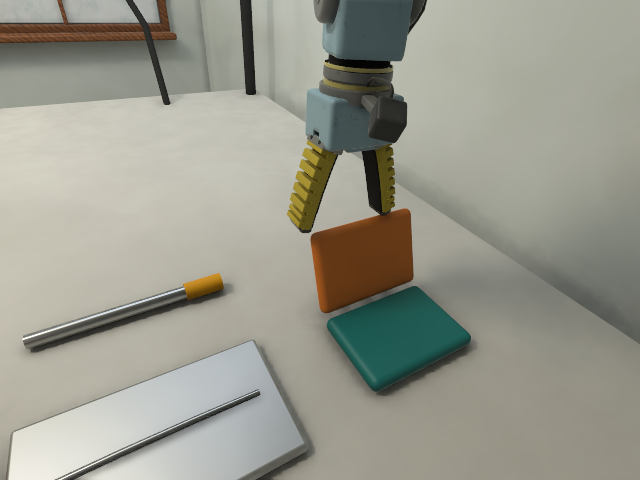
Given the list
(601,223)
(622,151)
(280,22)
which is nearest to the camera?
(622,151)

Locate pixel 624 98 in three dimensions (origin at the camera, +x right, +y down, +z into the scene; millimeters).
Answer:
(362, -168, 438)

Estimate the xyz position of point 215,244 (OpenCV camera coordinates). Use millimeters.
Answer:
(-158, 7, 558)

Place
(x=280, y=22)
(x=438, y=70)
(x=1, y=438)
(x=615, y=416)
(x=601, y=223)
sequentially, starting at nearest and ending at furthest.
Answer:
(x=1, y=438)
(x=615, y=416)
(x=601, y=223)
(x=438, y=70)
(x=280, y=22)

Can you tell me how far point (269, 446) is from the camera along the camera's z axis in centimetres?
31.2

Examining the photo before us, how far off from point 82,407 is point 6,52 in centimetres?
191.3

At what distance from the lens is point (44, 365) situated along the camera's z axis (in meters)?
0.378

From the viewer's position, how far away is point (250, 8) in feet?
3.644

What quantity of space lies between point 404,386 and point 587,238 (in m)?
0.351

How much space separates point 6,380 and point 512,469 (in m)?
0.480

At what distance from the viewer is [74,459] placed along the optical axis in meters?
0.297

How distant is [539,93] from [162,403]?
0.606 metres

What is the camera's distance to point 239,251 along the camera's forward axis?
54.7cm

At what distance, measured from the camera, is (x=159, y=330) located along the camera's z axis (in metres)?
0.421

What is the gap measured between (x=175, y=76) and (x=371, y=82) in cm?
194.0

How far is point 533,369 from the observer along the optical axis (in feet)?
1.323

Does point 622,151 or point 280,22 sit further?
point 280,22

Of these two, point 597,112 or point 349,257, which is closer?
point 349,257

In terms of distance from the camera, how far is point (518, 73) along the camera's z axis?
1.770ft

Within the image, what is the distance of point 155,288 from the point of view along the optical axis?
47.6 centimetres

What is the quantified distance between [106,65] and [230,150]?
4.474ft

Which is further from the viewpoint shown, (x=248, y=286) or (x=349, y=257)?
(x=248, y=286)

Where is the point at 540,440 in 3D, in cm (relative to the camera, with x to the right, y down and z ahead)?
(20.4, 18.5, 34.0)
